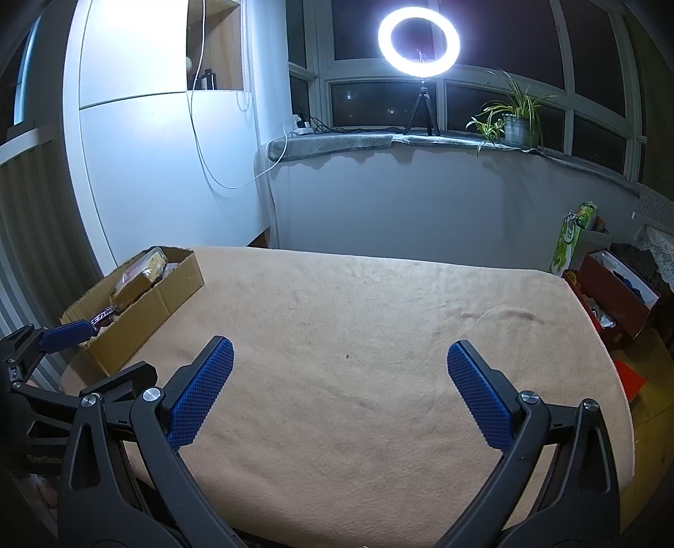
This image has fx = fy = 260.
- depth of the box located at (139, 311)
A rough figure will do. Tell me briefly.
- Roughly 11 inches from the viewpoint.
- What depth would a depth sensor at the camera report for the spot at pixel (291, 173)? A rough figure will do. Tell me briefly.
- 34 inches.
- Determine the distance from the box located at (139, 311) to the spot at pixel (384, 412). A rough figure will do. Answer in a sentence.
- I'd say 13 inches.
